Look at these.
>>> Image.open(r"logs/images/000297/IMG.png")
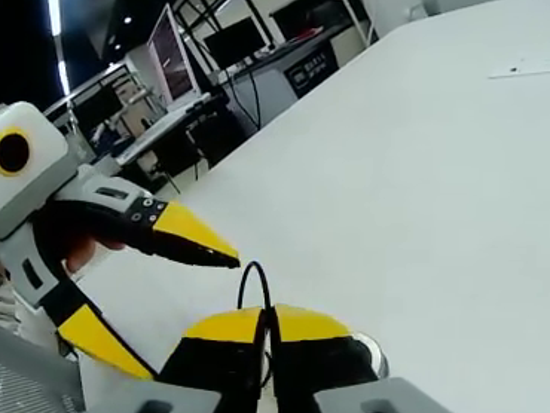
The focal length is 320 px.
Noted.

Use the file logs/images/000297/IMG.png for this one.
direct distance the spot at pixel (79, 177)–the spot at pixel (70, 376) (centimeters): 24
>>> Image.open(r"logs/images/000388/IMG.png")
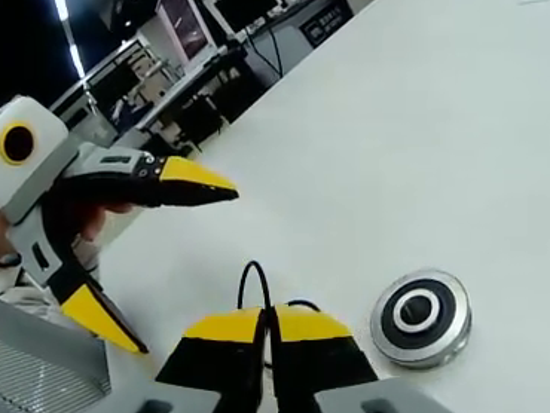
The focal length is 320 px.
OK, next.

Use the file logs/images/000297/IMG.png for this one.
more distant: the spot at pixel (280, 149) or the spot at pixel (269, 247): spot at pixel (280, 149)
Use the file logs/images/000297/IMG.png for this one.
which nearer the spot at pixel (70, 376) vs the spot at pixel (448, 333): spot at pixel (448, 333)
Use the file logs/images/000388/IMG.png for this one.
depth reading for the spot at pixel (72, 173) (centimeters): 19
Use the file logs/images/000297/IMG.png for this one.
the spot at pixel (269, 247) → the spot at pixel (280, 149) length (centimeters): 24
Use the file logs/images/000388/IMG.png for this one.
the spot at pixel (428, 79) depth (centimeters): 26
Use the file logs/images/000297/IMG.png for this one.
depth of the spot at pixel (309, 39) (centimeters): 198
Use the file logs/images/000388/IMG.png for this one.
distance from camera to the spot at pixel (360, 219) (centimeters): 20
